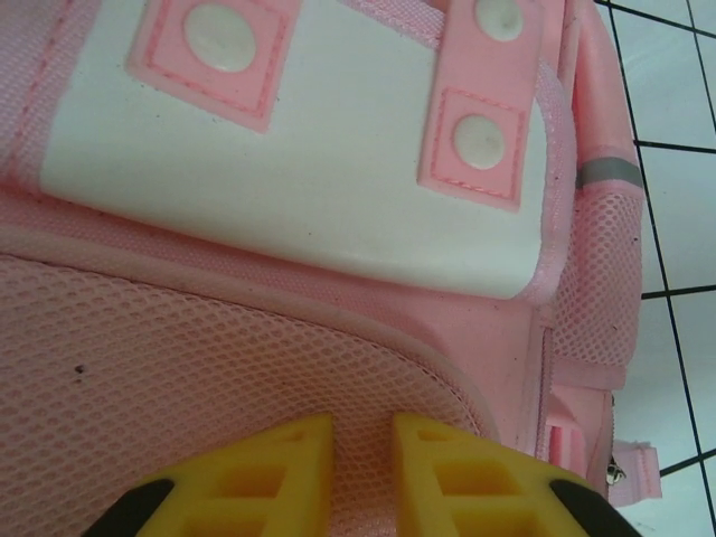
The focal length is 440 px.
How far away from the fingertips is the pink backpack @ x=282, y=209? Answer in inches.
=> 1.9 inches.
